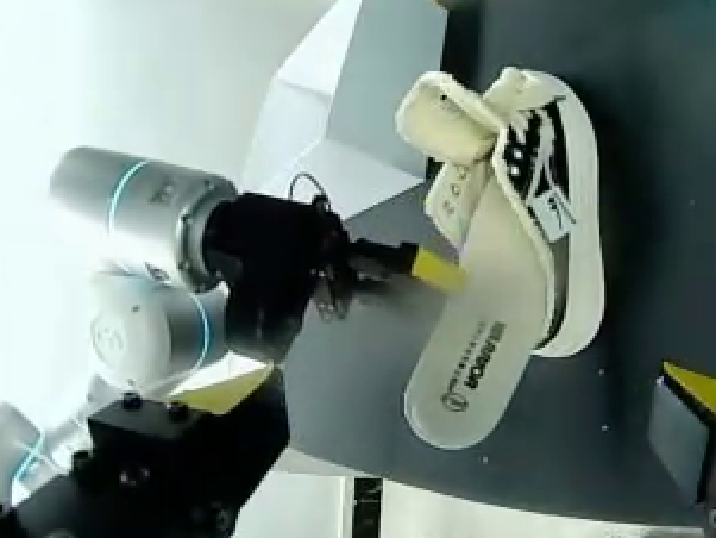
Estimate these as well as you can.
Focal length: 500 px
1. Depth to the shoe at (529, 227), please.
319 mm
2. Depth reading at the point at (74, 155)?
404 mm
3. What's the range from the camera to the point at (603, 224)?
349 mm
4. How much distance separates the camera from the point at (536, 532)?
1147 mm
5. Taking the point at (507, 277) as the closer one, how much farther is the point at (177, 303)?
77 mm
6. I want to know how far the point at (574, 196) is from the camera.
343 mm
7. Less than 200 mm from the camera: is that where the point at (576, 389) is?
no
